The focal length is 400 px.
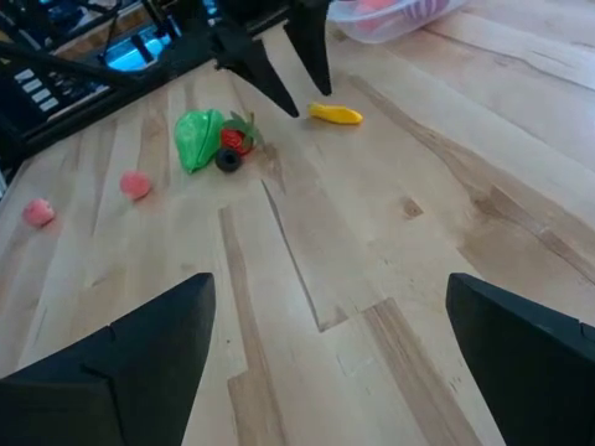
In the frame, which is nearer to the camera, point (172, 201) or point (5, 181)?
point (172, 201)

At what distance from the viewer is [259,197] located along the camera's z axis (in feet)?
1.098

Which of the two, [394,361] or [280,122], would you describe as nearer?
[394,361]

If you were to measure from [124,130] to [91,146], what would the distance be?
0.057 metres

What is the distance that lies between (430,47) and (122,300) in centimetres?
36.4

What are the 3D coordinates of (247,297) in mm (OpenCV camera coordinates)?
(-32, 49, 262)

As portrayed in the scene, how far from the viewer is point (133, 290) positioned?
314 millimetres

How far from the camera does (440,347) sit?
0.190 meters

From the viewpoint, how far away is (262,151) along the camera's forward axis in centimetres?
38.5

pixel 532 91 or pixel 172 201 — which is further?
pixel 172 201

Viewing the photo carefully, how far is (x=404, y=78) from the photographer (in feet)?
1.230

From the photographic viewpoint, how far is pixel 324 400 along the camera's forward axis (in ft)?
0.638

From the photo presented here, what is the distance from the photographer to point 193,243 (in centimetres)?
32.6

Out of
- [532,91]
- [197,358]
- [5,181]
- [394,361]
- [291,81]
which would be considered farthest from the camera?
[5,181]

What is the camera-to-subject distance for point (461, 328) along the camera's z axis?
104mm

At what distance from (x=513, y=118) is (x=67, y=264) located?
39.9 cm

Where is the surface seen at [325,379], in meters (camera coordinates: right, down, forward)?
(0.014, 0.079, 0.202)

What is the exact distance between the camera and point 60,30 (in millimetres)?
1765

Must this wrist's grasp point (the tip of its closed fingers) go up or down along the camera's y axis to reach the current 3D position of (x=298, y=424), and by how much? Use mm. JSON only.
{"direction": "down", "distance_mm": 78}

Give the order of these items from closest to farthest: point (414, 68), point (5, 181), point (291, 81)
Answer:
point (414, 68) < point (291, 81) < point (5, 181)

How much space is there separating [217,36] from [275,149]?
112mm

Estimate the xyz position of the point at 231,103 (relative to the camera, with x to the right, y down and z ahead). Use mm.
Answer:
(-81, -147, 499)

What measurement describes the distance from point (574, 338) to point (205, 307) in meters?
0.073

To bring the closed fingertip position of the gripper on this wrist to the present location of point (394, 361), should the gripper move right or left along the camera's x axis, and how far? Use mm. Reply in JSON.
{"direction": "right", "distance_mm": 35}

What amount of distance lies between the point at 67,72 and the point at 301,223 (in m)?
0.528

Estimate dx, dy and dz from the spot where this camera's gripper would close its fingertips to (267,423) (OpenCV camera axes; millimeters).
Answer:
(-27, 80, 89)

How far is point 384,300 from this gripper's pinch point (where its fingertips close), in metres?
0.119
